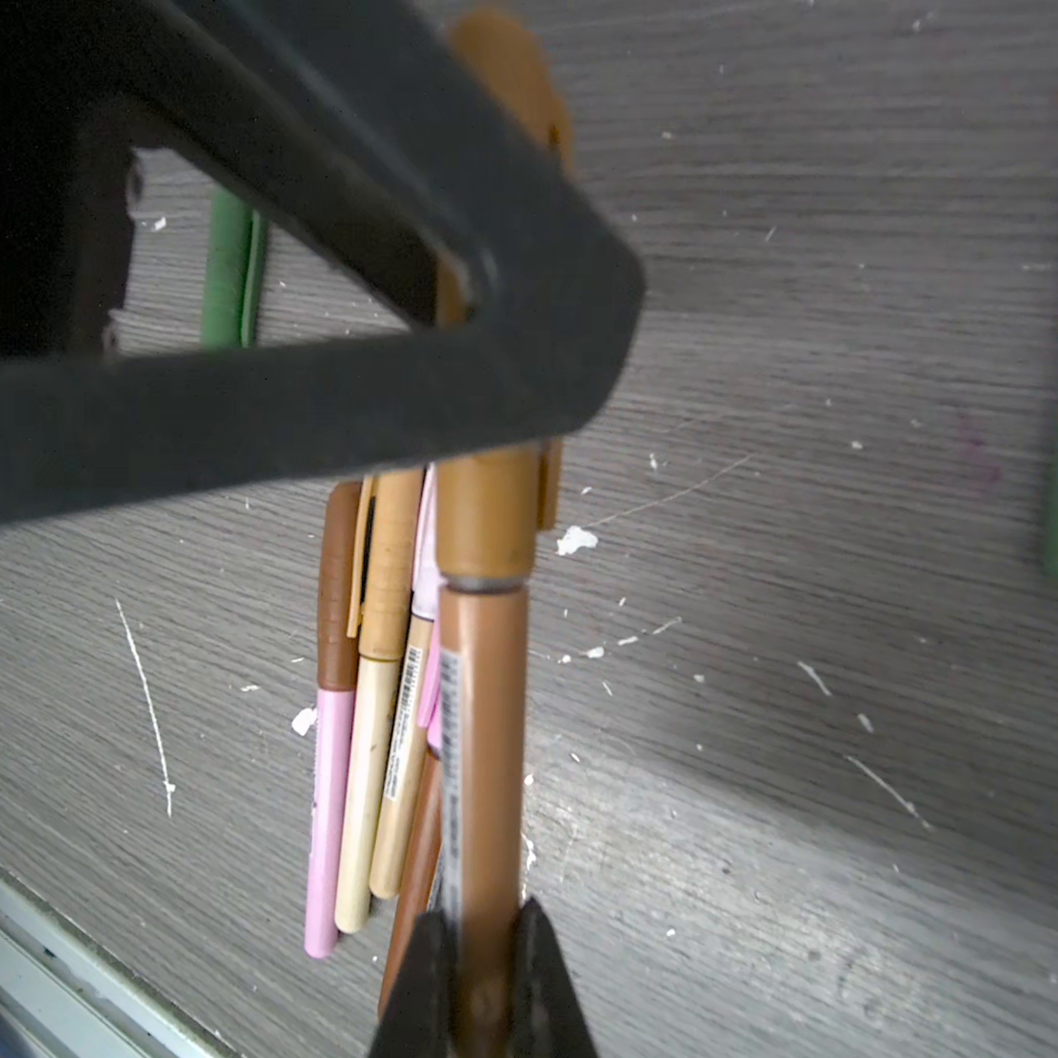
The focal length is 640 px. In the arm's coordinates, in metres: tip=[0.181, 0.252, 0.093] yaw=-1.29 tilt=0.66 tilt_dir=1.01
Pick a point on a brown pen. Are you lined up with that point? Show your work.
Brown pen: pixel (483, 743)
Going straight down, the gripper lands at: (619, 786)
Offset right in the image ≈ 0.008 m (measured in the arm's xy plane; from this camera angle, the point appears left of the landing spot)
Offset up in the image ≈ 0.031 m
Image right, in the arm's axes = (cos(yaw), sin(yaw)) = (cos(-1.29), sin(-1.29)) = (0.277, -0.961)
Image up, in the arm's axes = (-sin(yaw), cos(yaw)) = (0.961, 0.277)
Move = offset right · image right + offset up · image up = 0.008 · (0.277, -0.961) + 0.031 · (0.961, 0.277) = (0.032, 0.001) m
Goal = tip + move = (0.181, 0.252) + (0.032, 0.001) = (0.213, 0.253) m
Length of the move = √(0.032² + 0.001²) = 0.032 m
Lined up (within 0.02 m)? 0.032 ≥ 0.02, so no
